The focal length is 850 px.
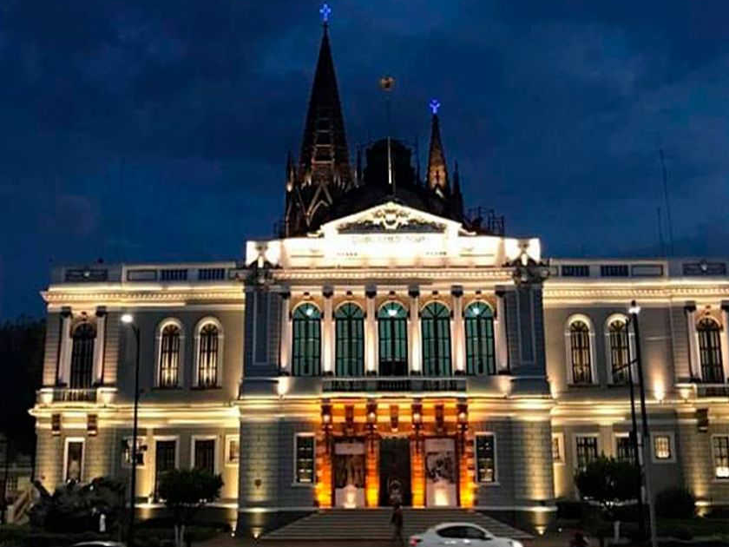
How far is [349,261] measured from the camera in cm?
4804

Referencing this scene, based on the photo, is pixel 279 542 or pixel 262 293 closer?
pixel 279 542

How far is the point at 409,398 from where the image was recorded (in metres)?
44.6

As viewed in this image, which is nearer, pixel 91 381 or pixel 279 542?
pixel 279 542

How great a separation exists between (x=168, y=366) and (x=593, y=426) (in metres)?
25.0

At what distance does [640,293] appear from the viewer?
5024 cm

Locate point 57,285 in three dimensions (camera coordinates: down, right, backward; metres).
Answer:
(0.71, -18.21, -51.00)

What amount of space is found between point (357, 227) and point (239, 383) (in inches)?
437

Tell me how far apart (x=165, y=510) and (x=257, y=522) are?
6257 mm

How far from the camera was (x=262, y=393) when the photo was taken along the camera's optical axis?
4548 centimetres

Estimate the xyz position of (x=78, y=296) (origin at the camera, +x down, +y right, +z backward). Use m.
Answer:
(1.37, -16.89, -50.69)

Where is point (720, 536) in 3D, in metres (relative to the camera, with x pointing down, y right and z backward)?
(11.31, 15.35, -35.90)

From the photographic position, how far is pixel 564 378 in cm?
4905

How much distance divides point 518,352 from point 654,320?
9869 mm

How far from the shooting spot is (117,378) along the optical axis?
163 ft

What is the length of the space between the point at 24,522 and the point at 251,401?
48.3ft

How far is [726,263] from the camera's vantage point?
5059 centimetres

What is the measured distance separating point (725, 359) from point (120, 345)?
35539mm

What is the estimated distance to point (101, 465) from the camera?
159 feet

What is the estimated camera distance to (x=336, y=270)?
47.4 meters
